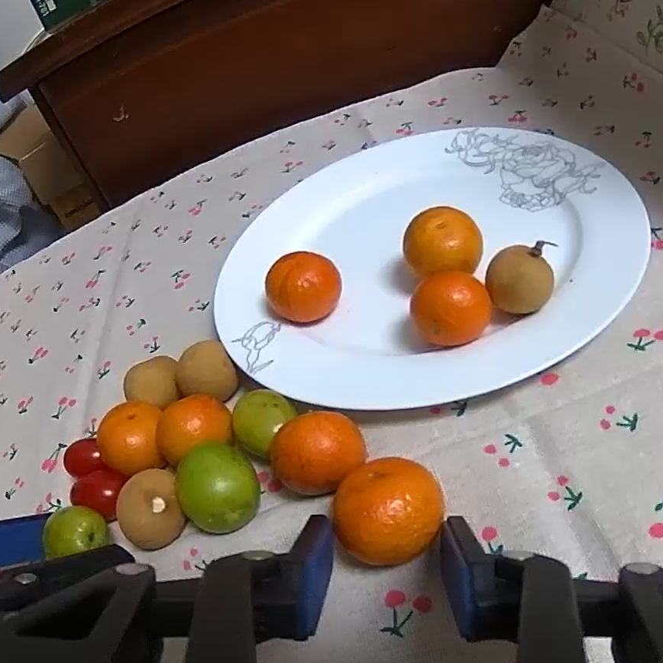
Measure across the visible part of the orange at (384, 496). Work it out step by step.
Physical span ≈ 3.0 cm
Edges: (376, 459), (401, 564)
Span in pixels = sqrt((401 - 376)^2 + (564 - 459)^2) = 108 px
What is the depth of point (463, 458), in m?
0.19
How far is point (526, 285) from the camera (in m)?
0.20
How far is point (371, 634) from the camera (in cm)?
15.9
